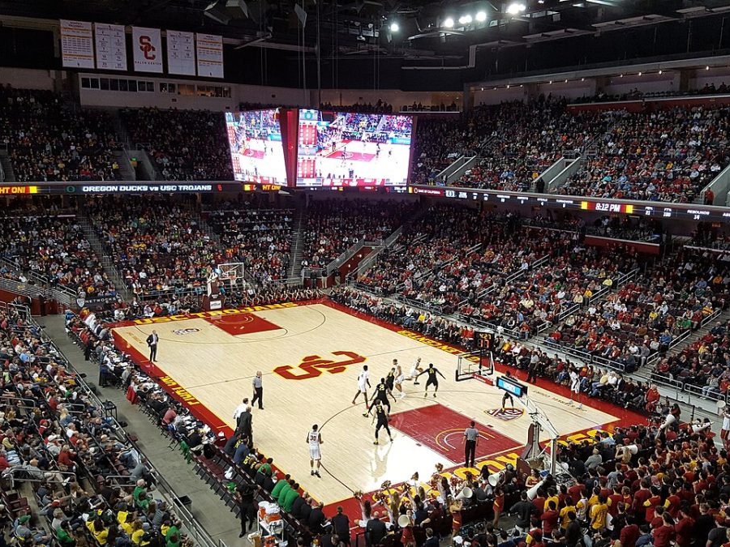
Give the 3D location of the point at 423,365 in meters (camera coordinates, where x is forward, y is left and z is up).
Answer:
(25.26, -2.17, -3.40)

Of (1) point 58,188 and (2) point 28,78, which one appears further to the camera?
(2) point 28,78

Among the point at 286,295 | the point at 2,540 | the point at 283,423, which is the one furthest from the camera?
the point at 286,295

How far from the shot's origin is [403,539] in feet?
41.9

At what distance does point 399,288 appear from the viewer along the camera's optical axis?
35737 millimetres

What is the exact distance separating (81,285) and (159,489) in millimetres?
20980

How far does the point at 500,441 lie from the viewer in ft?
61.1

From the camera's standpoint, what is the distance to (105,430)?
17082 millimetres

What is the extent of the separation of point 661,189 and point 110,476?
24000 mm

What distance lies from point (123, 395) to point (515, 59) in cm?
3198

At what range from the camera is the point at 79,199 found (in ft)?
135

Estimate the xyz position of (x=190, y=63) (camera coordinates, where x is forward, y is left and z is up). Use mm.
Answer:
(33735, 8453, 10179)

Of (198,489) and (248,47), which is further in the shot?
(248,47)

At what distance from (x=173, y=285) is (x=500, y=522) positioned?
25703 mm

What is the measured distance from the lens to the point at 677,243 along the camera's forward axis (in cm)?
2994

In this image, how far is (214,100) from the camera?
49.0m

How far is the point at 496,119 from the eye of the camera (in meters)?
42.7

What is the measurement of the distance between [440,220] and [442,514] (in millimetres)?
29059

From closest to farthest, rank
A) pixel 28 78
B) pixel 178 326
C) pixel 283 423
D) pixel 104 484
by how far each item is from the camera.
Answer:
pixel 104 484 → pixel 283 423 → pixel 178 326 → pixel 28 78

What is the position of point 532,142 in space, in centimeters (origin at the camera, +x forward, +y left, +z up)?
(3848, -946, 742)

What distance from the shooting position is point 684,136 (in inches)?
1232

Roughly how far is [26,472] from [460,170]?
1232 inches

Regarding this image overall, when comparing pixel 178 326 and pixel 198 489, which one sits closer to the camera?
pixel 198 489
